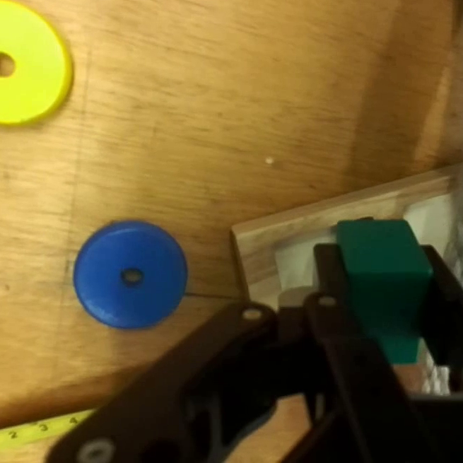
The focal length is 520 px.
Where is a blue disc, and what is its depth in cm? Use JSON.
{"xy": [131, 262], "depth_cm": 17.3}
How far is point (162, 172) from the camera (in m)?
0.177
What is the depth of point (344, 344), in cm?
10.2
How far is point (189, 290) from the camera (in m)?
0.189
